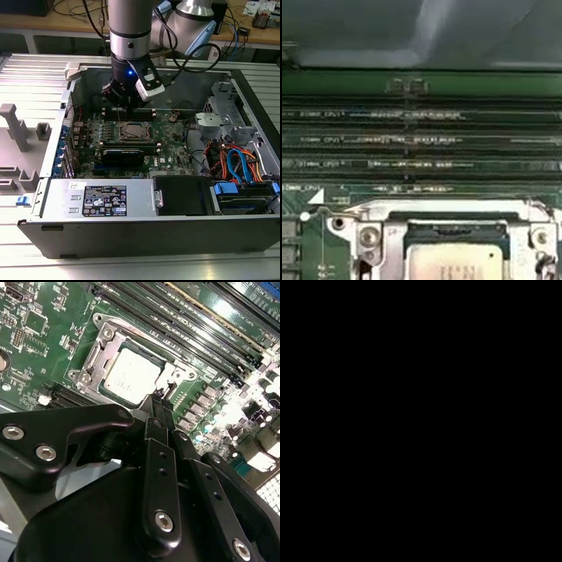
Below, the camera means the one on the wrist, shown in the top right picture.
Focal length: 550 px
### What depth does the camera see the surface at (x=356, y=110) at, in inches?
~8.8 inches

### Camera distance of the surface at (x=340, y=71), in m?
~0.226 meters

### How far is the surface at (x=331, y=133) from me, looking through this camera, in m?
~0.223 meters

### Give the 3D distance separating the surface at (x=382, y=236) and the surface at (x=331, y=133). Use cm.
~4.6 centimeters

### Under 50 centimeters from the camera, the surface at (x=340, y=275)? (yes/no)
yes

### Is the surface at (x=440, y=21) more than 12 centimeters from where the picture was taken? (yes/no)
yes

